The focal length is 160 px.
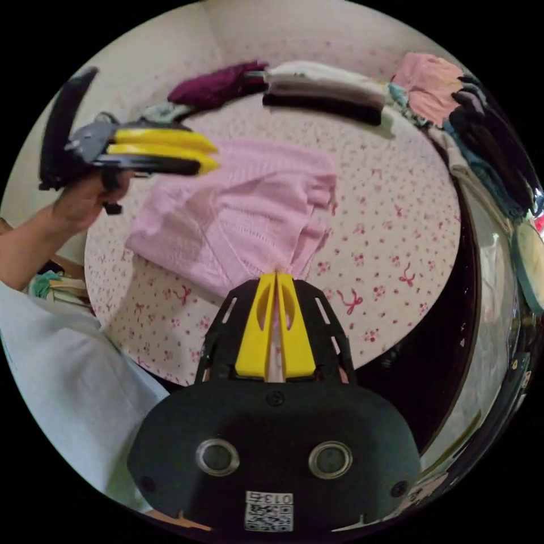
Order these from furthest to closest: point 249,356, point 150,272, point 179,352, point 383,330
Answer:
point 150,272 > point 179,352 > point 383,330 > point 249,356

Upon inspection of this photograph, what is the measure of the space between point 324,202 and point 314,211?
0.023 meters

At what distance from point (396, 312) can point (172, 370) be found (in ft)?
1.119

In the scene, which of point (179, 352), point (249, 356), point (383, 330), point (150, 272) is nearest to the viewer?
point (249, 356)

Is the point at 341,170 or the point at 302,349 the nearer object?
the point at 302,349

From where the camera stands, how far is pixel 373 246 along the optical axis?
202 mm

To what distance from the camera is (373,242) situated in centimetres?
20.4

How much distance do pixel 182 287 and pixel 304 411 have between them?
0.787ft

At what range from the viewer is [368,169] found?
24.2 centimetres

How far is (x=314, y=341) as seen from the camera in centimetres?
7.0

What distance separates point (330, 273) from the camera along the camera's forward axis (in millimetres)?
201

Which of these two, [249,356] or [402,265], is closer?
[249,356]

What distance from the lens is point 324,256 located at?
20.8 centimetres

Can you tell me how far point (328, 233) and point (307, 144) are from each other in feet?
0.789

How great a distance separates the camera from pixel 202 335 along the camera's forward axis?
20.2 centimetres

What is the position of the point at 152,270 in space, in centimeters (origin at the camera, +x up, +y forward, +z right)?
(1.2, 24.2, -22.2)

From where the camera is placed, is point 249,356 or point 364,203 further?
point 364,203

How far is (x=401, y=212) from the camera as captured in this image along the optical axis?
210mm

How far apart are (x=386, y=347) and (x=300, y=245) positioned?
18.1cm

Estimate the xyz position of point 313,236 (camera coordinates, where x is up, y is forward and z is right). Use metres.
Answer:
(0.055, 0.208, 0.054)

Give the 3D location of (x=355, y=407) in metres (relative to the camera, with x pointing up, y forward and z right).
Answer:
(-0.045, 0.039, 0.028)

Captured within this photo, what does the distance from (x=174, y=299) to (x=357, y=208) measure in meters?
0.325

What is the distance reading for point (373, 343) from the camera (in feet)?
0.559
